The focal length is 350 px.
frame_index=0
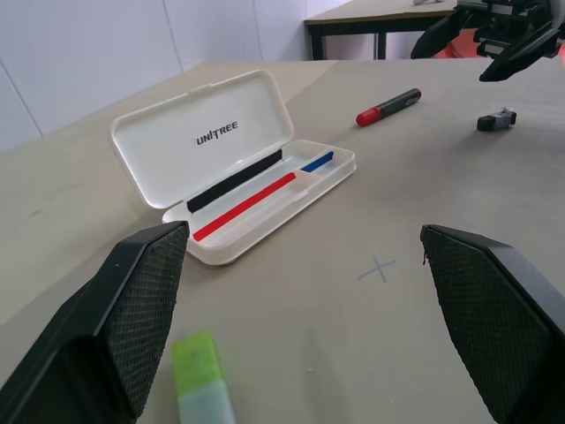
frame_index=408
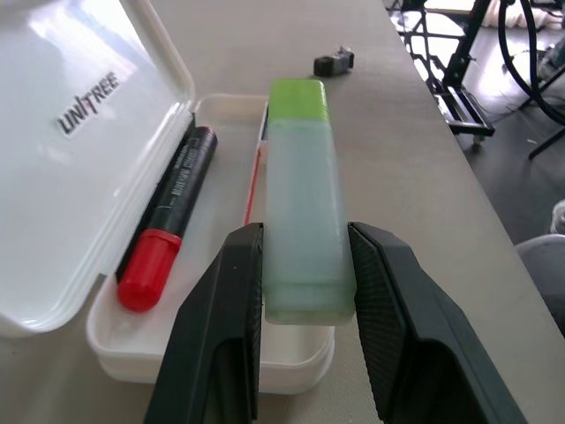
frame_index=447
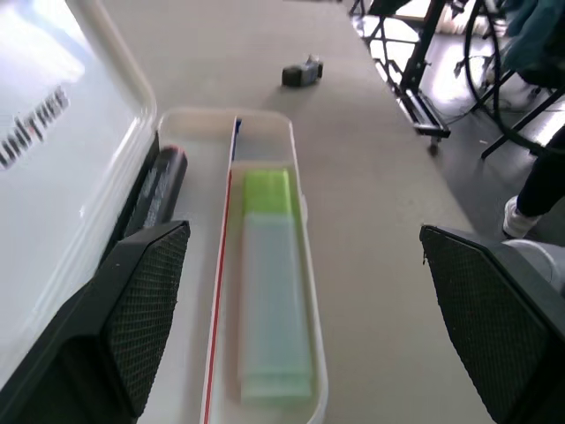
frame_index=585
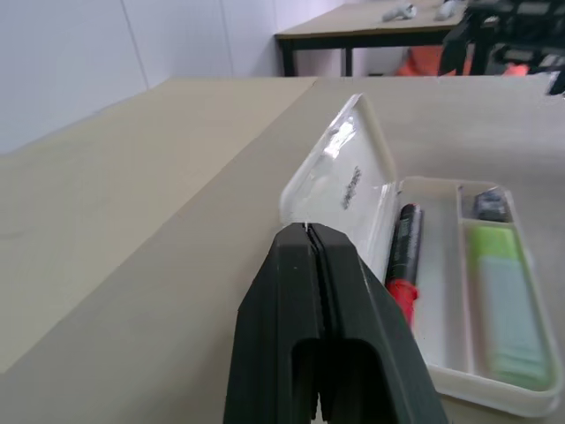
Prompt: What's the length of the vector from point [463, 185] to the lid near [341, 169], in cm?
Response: approximately 15.0cm

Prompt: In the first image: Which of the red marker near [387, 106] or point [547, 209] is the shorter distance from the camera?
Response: point [547, 209]

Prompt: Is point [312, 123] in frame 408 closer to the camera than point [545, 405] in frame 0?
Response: no

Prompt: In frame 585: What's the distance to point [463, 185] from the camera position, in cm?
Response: approximately 30.4cm

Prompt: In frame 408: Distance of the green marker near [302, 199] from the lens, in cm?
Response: approximately 10.2cm

